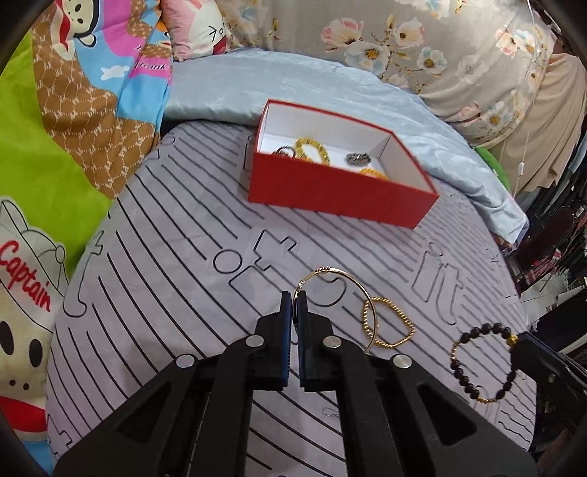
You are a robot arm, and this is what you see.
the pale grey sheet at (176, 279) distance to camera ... 171mm
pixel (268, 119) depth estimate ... 338mm
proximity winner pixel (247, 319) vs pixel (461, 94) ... Pixel (247, 319)
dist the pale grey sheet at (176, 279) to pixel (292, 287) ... 102mm
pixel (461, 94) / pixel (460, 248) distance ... 1117mm
